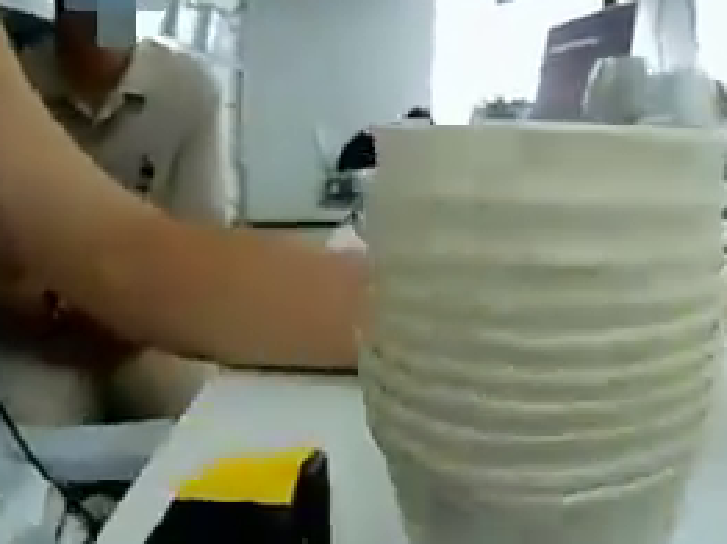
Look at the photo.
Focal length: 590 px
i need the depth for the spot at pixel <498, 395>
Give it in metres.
0.084 meters

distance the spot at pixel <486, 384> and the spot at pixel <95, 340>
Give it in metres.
0.765 meters

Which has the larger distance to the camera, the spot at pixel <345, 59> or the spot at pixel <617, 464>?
the spot at pixel <345, 59>

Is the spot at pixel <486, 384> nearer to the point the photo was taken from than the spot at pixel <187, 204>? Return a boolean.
true

